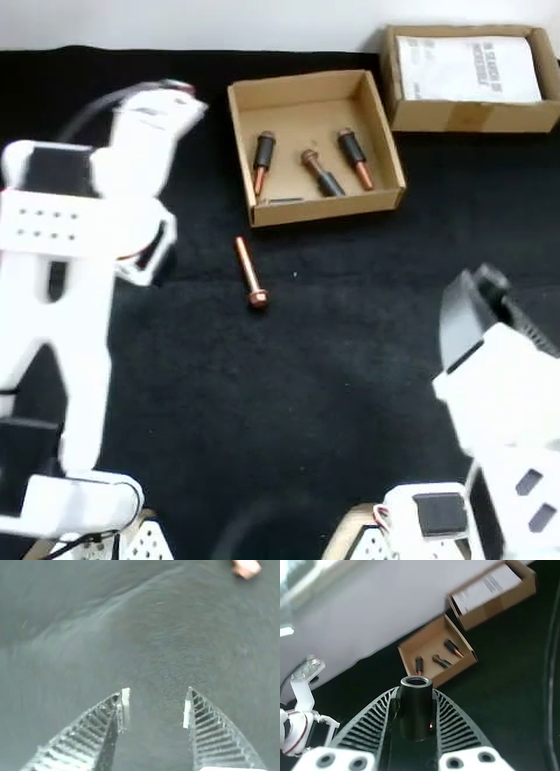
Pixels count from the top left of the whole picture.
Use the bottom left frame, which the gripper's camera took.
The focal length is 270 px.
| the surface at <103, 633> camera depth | 22.7 centimetres. |
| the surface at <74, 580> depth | 21.2 centimetres. |
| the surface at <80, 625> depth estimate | 22.6 centimetres. |
